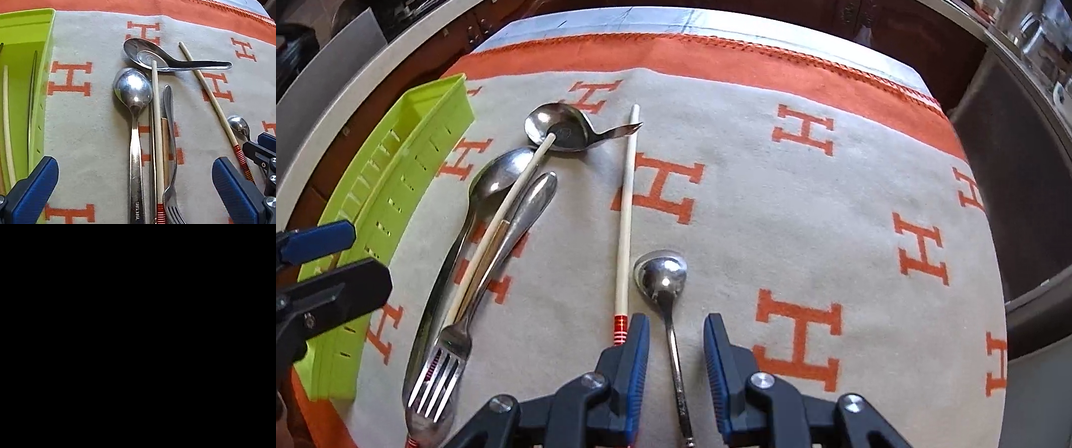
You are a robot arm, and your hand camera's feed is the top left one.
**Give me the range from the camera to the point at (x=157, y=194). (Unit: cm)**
Somewhere near 16.5 cm.

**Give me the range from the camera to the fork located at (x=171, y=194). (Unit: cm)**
Somewhere near 16.7 cm.

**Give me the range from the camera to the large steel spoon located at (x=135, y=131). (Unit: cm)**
Somewhere near 18.5 cm.

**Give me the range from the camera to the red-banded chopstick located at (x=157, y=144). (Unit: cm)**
Somewhere near 18.2 cm.

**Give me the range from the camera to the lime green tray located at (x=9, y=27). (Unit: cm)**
Somewhere near 18.6 cm.

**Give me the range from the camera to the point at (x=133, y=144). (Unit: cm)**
Somewhere near 18.1 cm.

